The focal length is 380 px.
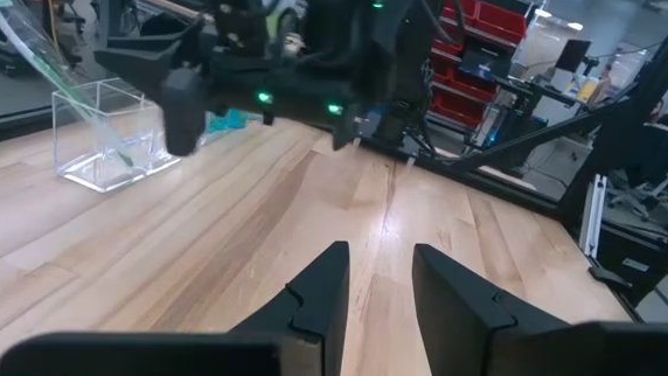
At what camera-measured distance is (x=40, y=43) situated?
0.307m

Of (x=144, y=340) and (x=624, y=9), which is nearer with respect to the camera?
(x=144, y=340)

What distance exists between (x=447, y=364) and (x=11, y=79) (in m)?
3.100

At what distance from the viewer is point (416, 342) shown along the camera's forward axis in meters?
0.310

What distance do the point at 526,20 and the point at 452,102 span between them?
3.219ft

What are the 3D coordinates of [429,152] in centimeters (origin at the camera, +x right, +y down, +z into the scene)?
(18.3, -6.8, 71.9)

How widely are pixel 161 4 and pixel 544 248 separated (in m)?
2.125

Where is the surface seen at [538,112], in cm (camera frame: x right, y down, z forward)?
(192.5, -70.7, 348.2)

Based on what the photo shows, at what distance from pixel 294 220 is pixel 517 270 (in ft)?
0.966

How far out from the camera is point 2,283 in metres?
0.245

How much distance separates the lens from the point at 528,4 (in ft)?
11.433

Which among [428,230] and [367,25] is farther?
[428,230]

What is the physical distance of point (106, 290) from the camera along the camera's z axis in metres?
0.264

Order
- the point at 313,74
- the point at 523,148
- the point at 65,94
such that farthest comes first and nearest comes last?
1. the point at 523,148
2. the point at 65,94
3. the point at 313,74

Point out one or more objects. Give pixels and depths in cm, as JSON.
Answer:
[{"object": "rack", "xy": [106, 131], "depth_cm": 35.6}]

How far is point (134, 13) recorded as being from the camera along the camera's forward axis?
2.536 meters

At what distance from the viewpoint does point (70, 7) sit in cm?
297.0

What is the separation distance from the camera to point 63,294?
0.822 ft
